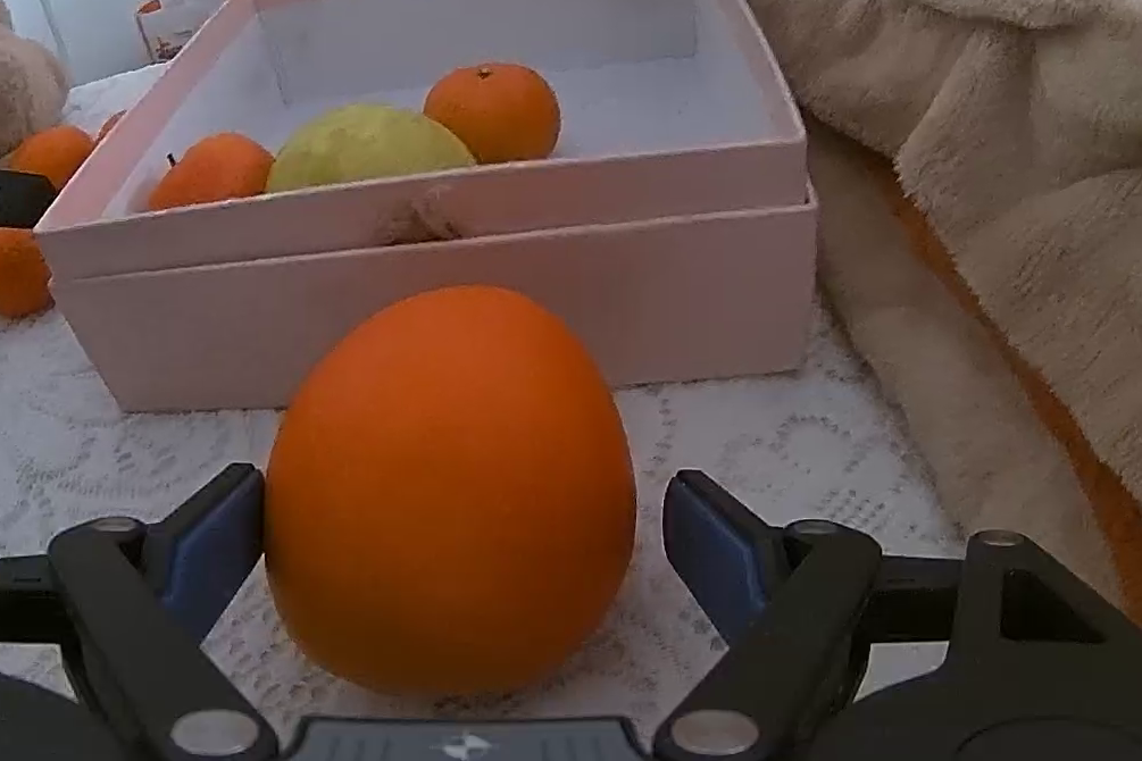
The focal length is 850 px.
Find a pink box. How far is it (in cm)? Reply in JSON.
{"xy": [569, 268], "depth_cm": 18.8}
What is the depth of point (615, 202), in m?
0.179
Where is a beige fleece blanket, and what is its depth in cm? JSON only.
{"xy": [1082, 31], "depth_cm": 12.0}
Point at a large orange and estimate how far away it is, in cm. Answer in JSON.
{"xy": [451, 491], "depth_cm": 10.9}
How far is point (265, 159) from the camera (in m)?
0.254
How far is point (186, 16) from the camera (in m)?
1.551
